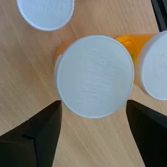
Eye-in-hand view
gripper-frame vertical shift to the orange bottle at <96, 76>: 1.2 inches up.
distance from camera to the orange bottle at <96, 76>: 3.1 inches.
